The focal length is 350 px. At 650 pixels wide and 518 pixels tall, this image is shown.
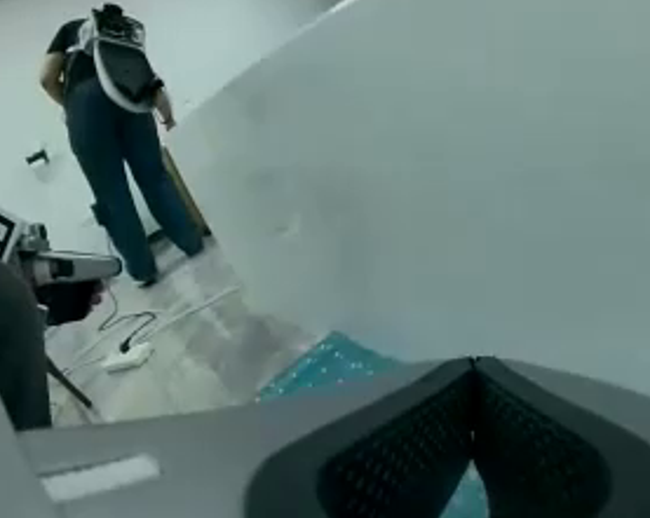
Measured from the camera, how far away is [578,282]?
311mm

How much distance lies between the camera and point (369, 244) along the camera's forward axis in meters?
0.55

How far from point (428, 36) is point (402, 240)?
0.889 feet

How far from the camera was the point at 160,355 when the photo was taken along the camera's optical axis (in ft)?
4.21

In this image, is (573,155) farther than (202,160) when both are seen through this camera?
No

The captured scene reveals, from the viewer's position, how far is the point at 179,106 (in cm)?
354.0

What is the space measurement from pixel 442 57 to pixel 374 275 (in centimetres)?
37.0

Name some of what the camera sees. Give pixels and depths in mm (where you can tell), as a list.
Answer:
- person (113, 139)
- mat (322, 362): 772 mm

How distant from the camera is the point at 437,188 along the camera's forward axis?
1.253 feet

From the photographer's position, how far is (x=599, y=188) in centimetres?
23.9

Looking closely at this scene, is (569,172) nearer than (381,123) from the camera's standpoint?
Yes

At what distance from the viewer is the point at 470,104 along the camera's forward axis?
29.0cm

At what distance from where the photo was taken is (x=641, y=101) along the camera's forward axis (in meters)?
0.17

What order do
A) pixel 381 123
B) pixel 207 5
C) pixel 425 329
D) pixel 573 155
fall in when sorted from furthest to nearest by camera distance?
pixel 207 5 > pixel 425 329 > pixel 381 123 > pixel 573 155

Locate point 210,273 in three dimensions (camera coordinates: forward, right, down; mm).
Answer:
(1823, -548, 72)

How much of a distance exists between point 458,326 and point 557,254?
221 millimetres

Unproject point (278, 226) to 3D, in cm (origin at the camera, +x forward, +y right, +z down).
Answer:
(74.2, -9.3, -6.3)

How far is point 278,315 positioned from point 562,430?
3.377 feet
